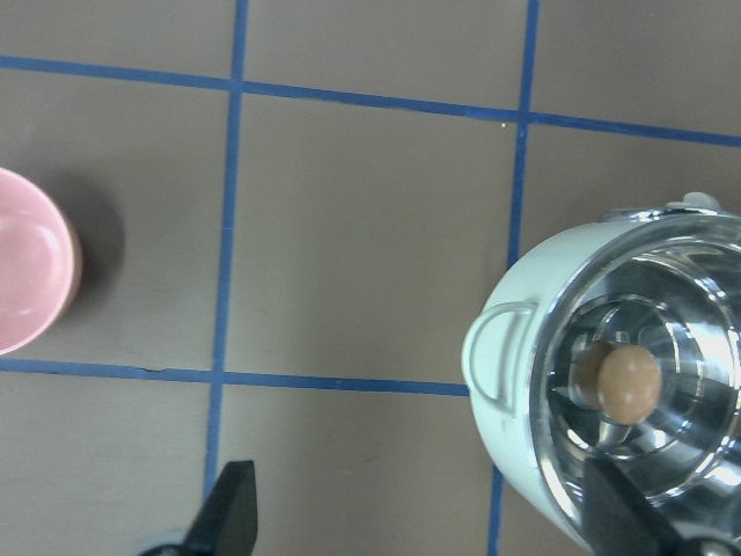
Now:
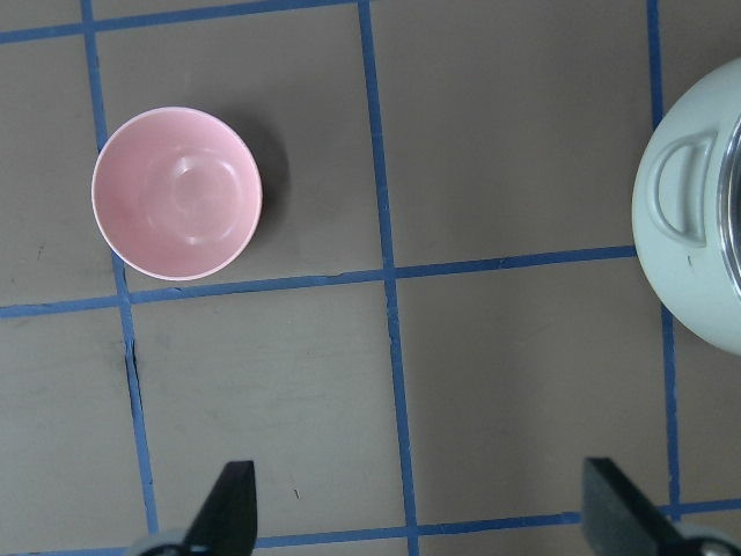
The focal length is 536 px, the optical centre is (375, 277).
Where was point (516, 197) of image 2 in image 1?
[363, 317]
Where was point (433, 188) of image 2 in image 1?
[278, 294]
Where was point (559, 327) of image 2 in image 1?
[388, 459]
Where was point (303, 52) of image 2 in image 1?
[164, 130]
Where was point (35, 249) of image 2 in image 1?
out of view
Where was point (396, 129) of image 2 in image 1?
[249, 226]
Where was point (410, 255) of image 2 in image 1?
[243, 360]
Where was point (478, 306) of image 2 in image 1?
[307, 425]
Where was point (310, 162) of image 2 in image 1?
[150, 245]
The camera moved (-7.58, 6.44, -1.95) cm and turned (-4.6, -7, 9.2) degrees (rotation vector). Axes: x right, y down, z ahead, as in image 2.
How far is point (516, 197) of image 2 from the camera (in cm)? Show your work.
In image 1: (363, 317)
Lens distortion: small
Corrected for the turn = (363, 317) rotated by (4.6, 7, -9.2) degrees = (431, 270)
Disparity in x = 431 − 516 = -85 px
Pixels from centre = 431 − 375 = 56 px
Depth = (focal length × move right − pixels from centre × move ahead) ÷ disparity = (536 × (-7.58) − 56 × (-1.95)) ÷ (-85) = (-4062.88 − (-109.2)) ÷ (-85) = -3953.68 ÷ (-85) = 46.5 cm
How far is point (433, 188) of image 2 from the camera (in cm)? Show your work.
In image 1: (278, 294)
Lens distortion: small
Corrected for the turn = (278, 294) rotated by (4.6, 7, -9.2) degrees = (345, 261)
Disparity in x = 345 − 433 = -88 px
Pixels from centre = 345 − 375 = -30 px
Depth = (focal length × move right − pixels from centre × move ahead) ÷ disparity = (536 × (-7.58) − (-30) × (-1.95)) ÷ (-88) = (-4062.88 − 58.5) ÷ (-88) = -4121.38 ÷ (-88) = 46.8 cm
